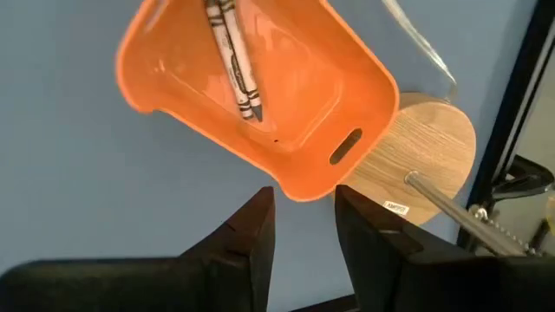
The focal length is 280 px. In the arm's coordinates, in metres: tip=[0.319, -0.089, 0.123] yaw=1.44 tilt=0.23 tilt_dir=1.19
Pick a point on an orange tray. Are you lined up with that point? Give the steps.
Orange tray: at (259, 95)
Going straight down, the gripper lands at: (256, 117)
Offset right in the image ~ 0.004 m
Offset up in the image ~ 0.016 m
Image right, in the arm's axes = (cos(yaw), sin(yaw)) = (cos(1.44), sin(1.44)) = (0.130, 0.991)
Image up, in the arm's axes = (-sin(yaw), cos(yaw)) = (-0.991, 0.130)
Move = offset right * image right + offset up * image up = 0.004 * (0.130, 0.991) + 0.016 * (-0.991, 0.130) = (-0.015, 0.006) m
New position = tip + move = (0.319, -0.089) + (-0.015, 0.006) = (0.304, -0.083) m
Length of the move = sqrt((-0.015)**2 + 0.006**2) = 0.016 m
Lined up (within 0.02 m)? 0.016 < 0.02, so yes
